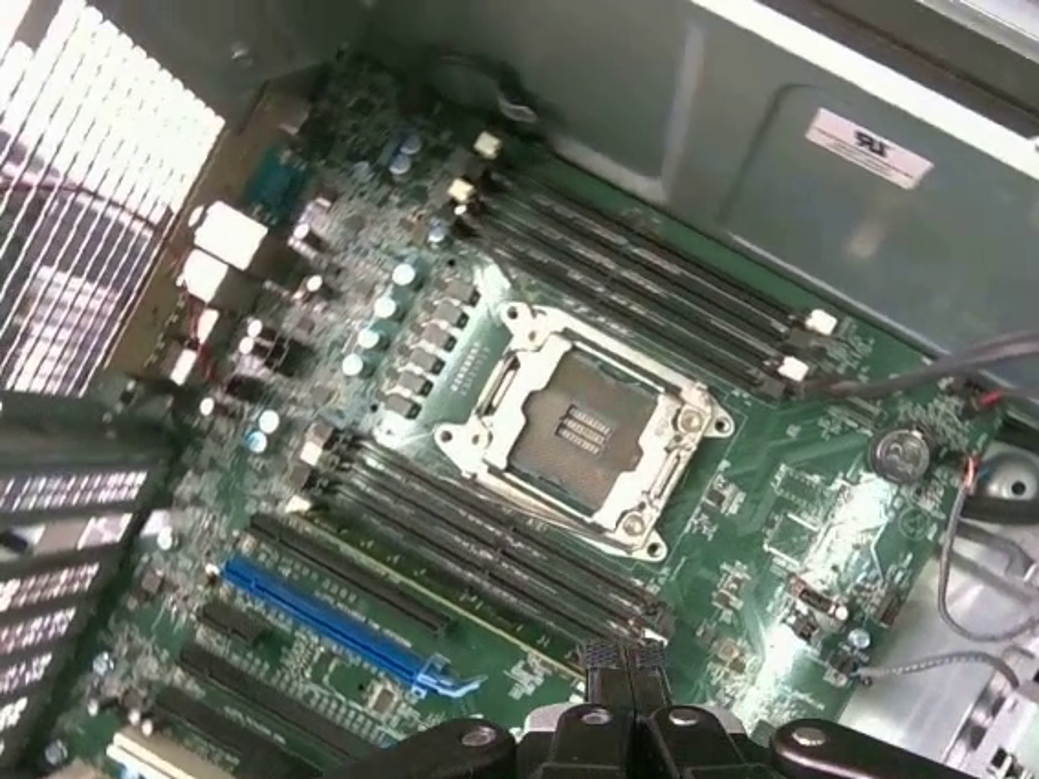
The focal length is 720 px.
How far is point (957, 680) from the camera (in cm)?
29.8
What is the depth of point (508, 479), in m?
0.29
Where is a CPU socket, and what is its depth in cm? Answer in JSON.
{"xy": [583, 431], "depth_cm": 28.8}
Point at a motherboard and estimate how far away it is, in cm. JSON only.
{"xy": [515, 422], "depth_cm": 28.6}
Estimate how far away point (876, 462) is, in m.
0.28
